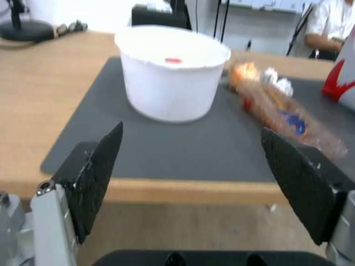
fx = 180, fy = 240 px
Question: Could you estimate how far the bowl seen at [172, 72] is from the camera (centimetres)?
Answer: 29.4 cm

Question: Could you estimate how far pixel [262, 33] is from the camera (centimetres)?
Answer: 286.4 cm

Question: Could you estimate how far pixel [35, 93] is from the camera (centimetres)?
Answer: 37.8 cm

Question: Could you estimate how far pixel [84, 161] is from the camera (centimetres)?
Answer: 8.6 cm

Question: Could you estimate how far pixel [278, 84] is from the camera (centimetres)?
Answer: 48.0 cm

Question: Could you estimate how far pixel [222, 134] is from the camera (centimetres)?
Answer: 34.9 cm

